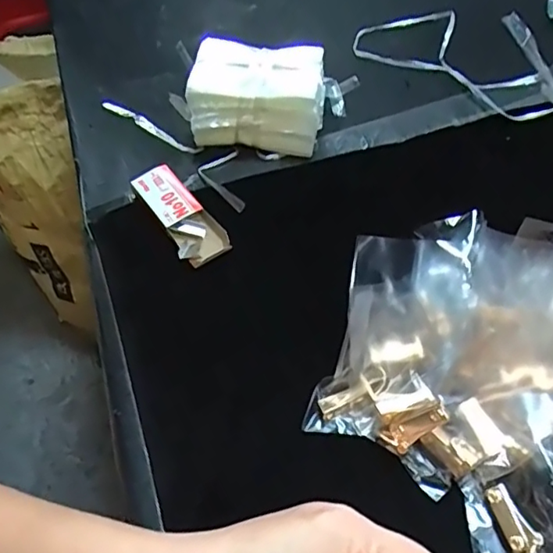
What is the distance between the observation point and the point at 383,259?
299 millimetres

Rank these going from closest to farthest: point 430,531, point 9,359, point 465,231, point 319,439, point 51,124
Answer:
point 430,531 < point 319,439 < point 465,231 < point 51,124 < point 9,359

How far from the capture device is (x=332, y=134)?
0.435 m

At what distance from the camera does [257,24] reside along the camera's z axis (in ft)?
1.766

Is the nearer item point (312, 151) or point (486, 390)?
point (486, 390)

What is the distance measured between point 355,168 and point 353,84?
3.34 inches

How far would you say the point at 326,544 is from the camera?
21.0cm

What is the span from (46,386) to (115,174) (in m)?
0.825

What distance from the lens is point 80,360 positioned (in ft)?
3.629

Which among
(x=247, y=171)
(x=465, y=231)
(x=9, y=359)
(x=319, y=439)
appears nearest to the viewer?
(x=319, y=439)

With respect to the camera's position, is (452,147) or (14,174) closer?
(452,147)

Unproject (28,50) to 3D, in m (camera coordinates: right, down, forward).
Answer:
(-0.385, -0.352, 0.874)

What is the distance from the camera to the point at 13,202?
89.0cm

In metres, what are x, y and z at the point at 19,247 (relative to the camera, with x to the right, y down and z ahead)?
(-0.439, -0.049, 0.961)

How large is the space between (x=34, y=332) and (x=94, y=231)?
34.53 inches

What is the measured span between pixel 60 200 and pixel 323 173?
587mm

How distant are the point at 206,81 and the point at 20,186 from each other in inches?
21.52

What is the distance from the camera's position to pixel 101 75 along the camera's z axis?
1.658 ft

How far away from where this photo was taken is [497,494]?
277mm

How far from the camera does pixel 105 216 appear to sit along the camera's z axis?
0.397 meters

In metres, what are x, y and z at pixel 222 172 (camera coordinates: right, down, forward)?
(-0.040, -0.078, 0.417)

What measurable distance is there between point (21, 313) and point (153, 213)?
922 mm

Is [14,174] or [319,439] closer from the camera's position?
[319,439]
